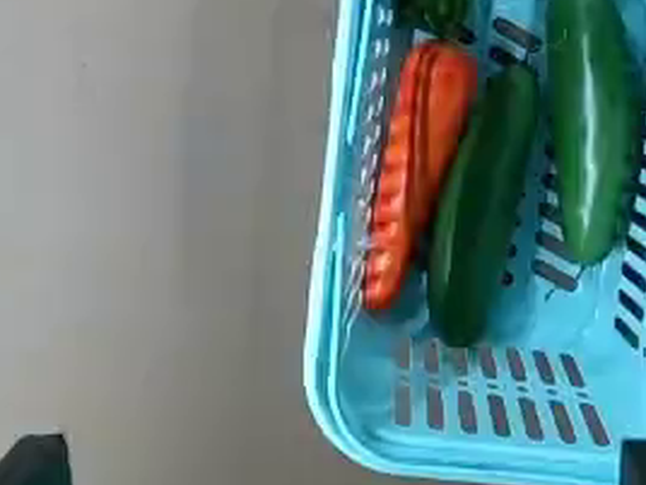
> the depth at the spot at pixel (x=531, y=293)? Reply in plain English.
The spot at pixel (x=531, y=293) has a depth from the camera of 58.4 cm.
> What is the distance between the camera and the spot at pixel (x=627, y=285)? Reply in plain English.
From the lens, the spot at pixel (x=627, y=285) is about 54.8 cm away.
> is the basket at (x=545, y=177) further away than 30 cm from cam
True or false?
True
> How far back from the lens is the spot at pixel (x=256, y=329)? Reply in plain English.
From where the picture was taken, the spot at pixel (x=256, y=329) is about 60.5 cm away.
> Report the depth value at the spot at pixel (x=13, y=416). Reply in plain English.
From the lens, the spot at pixel (x=13, y=416) is about 63.0 cm away.
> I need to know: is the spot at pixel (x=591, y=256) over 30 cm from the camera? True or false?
True
